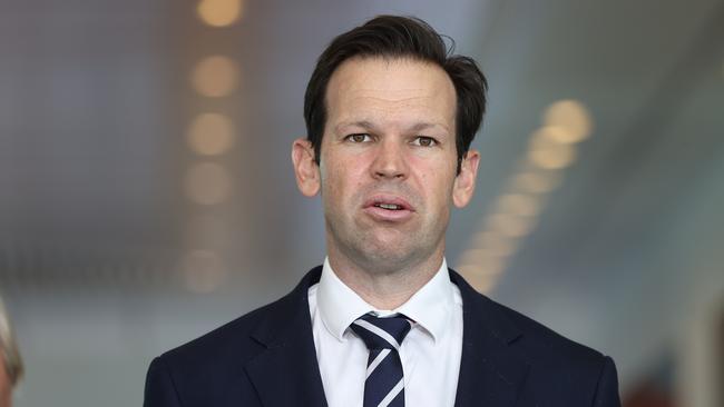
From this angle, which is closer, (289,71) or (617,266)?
(289,71)

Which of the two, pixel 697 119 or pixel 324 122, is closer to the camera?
pixel 324 122

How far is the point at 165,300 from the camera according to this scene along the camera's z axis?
19.6 meters

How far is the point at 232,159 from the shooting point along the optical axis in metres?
16.5

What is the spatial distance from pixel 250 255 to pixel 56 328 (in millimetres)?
3253

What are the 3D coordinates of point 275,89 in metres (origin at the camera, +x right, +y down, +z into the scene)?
(-0.41, -0.54, 14.69)

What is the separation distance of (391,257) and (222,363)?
36cm

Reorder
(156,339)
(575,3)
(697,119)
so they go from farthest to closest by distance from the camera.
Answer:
(156,339) → (697,119) → (575,3)

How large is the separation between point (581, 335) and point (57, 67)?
18.0 feet

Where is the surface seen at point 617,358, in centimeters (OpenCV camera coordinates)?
(163, 99, 1987)

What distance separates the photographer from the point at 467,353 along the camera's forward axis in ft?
18.0

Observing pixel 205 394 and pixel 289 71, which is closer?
pixel 205 394

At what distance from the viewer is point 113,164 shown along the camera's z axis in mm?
16406

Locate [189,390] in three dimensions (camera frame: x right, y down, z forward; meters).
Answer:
(-0.30, 0.33, 5.45)

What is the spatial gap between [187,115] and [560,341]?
9719 mm

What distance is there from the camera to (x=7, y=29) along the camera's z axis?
13.4m

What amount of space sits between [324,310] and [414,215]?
0.29 metres

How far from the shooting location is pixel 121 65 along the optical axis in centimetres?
1416

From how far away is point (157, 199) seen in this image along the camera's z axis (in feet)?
56.1

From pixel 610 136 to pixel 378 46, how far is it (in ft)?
31.9

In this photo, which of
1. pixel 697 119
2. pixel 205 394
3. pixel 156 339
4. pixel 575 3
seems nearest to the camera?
pixel 205 394

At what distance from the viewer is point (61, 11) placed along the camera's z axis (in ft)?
42.8

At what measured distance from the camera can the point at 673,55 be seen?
13.8 metres
